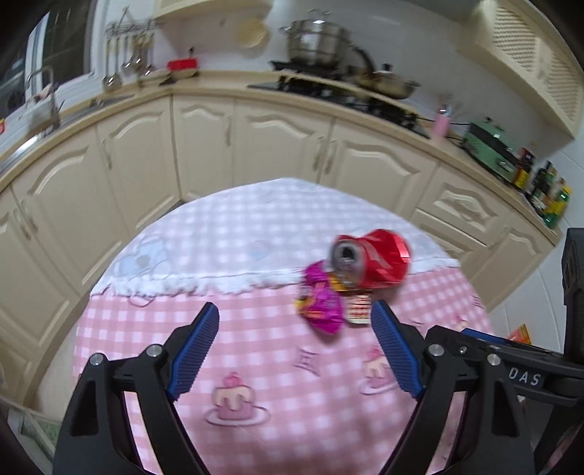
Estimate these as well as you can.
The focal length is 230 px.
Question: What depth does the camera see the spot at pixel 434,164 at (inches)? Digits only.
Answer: 25.3

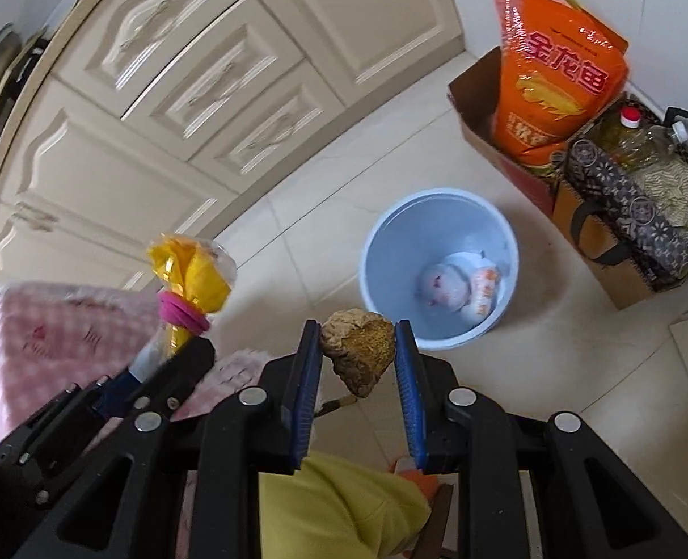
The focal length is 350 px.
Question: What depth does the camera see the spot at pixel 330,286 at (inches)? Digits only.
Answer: 34.8

